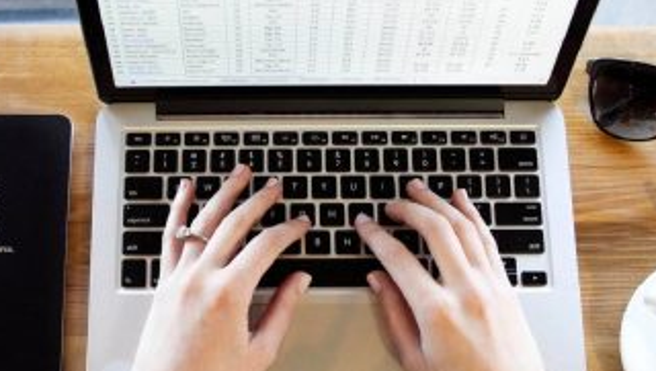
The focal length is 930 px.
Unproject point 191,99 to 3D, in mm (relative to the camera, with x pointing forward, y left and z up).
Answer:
(820, 121, 76)

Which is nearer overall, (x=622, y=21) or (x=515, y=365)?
(x=515, y=365)

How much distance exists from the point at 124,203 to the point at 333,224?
18 cm

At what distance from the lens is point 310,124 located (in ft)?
2.71

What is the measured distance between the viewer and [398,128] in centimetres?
83

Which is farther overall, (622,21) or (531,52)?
(622,21)

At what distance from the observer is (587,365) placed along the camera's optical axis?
0.79 meters

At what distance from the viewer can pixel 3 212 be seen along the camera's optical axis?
2.68ft

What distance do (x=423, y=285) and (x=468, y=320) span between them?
4 cm

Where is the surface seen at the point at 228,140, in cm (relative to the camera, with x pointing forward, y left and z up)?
(82, 9, 4)

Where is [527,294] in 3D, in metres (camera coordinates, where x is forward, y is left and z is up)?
(0.79, -0.17, -0.09)

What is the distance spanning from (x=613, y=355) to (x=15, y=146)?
0.56 metres

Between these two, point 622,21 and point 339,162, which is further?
point 622,21

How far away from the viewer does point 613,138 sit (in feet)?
2.81

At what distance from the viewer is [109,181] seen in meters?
0.81

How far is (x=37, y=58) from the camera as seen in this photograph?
2.88ft

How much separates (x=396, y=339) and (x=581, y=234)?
0.66ft

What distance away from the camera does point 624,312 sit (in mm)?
807

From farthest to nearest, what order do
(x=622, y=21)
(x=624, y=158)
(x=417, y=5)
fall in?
(x=622, y=21) → (x=624, y=158) → (x=417, y=5)

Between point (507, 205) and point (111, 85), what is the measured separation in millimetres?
360

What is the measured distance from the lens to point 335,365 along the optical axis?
78cm

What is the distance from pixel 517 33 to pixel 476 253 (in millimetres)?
182

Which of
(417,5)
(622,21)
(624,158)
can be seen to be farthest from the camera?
(622,21)
